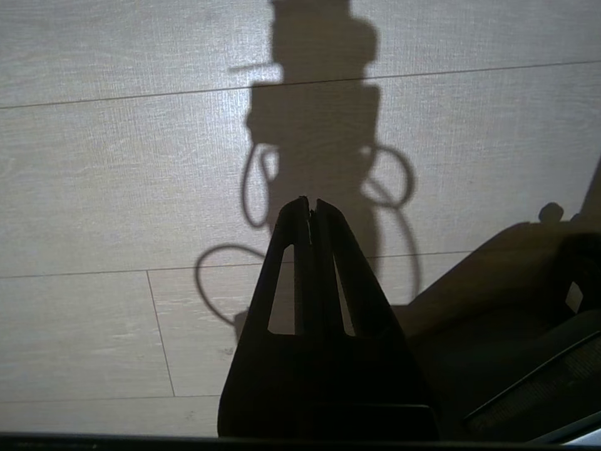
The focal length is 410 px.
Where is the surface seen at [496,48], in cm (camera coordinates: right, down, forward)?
(19.0, -17.2, 40.8)

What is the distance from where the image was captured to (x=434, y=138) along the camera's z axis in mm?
437

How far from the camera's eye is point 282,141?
1.415 feet

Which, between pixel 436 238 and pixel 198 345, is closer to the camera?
pixel 436 238

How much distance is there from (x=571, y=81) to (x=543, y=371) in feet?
0.960

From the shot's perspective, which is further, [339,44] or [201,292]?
[201,292]

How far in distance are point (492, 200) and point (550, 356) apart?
20.1cm

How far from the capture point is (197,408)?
21.98 inches

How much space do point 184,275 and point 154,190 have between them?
10.9 centimetres

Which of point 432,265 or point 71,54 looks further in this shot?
point 432,265

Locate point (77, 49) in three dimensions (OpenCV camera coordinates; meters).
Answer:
(-0.222, -0.175, 0.389)

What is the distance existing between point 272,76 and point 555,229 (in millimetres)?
363

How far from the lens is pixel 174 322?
0.504 meters

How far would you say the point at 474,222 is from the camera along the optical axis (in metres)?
0.473

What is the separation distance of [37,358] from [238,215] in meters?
0.350

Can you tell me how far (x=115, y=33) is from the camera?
1.266 ft

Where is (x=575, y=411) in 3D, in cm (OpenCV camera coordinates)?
(17.6, 12.0, 26.8)

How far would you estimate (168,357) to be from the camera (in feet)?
1.722

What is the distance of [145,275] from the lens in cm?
47.9

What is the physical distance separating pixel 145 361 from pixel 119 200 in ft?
0.742

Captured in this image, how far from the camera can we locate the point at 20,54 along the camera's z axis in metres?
0.388
